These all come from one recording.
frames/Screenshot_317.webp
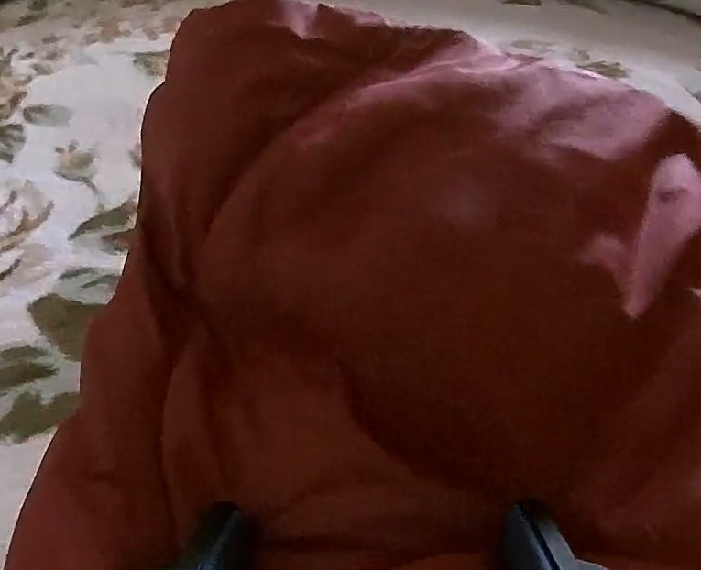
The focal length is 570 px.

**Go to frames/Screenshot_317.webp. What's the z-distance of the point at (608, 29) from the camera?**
0.440 m.

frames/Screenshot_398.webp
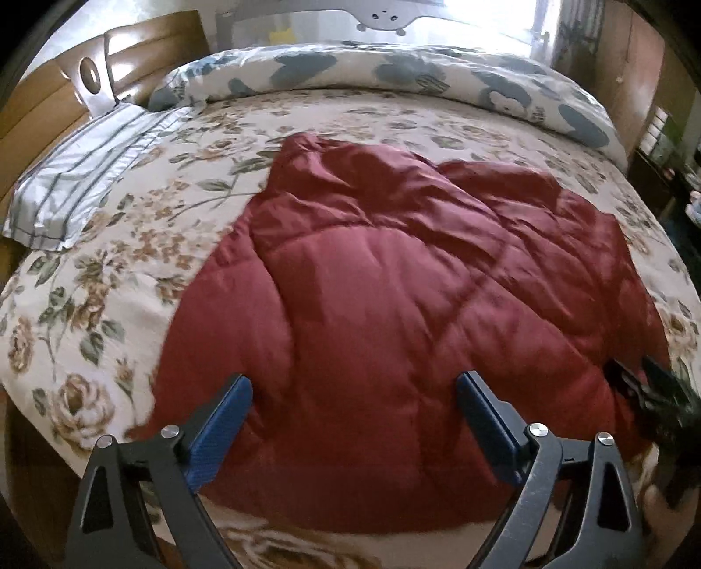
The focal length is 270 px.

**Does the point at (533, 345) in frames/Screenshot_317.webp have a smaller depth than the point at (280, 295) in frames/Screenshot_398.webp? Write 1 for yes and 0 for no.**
1

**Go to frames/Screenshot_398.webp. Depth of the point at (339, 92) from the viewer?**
0.659 m.

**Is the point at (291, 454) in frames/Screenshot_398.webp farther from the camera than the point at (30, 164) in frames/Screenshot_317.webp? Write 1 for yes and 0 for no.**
0

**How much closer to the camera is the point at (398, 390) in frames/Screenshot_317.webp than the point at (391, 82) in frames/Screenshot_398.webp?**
0.518 m.

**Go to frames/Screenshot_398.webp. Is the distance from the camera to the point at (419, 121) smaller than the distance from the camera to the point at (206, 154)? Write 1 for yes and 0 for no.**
0

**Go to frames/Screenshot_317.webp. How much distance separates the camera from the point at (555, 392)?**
0.110 m.

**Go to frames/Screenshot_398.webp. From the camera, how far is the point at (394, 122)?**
0.513 m.

